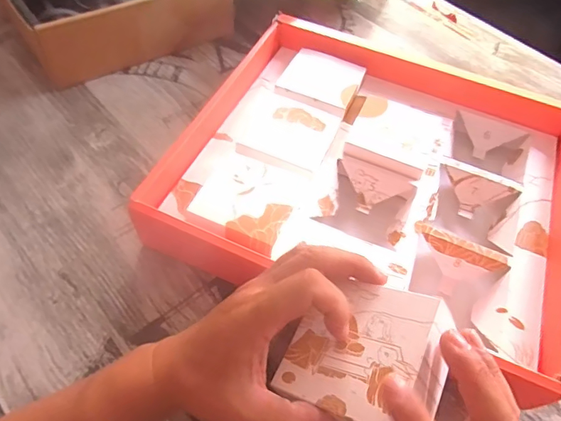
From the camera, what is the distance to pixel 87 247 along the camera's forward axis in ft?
1.462

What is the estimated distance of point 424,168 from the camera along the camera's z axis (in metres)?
0.468

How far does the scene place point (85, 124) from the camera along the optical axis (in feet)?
1.783

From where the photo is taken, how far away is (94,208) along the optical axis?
470 mm

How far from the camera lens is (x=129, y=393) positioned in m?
0.292

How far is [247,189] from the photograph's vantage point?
1.409ft

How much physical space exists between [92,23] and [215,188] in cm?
28.0

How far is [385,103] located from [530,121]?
178mm

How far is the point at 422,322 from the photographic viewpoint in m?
0.273

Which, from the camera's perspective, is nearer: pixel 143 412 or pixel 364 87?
pixel 143 412

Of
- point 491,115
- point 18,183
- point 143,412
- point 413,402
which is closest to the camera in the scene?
point 413,402

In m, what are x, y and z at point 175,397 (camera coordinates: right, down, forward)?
(-0.065, 0.116, 0.286)

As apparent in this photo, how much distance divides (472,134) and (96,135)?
444 mm

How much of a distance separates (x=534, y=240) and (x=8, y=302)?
49.1cm

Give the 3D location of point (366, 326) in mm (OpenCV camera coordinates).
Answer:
(54, 72, 287)

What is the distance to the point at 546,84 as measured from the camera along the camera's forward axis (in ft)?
2.128

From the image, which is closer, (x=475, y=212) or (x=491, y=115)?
(x=475, y=212)

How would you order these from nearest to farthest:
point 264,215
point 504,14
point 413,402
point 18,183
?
point 413,402
point 264,215
point 18,183
point 504,14

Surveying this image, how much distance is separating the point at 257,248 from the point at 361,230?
0.429 feet

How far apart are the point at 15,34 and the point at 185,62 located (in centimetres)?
26.0

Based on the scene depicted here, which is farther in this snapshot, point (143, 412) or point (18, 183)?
point (18, 183)

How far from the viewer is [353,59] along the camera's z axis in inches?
23.55

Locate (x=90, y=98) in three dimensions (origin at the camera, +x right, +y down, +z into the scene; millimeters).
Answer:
(-237, -140, 571)
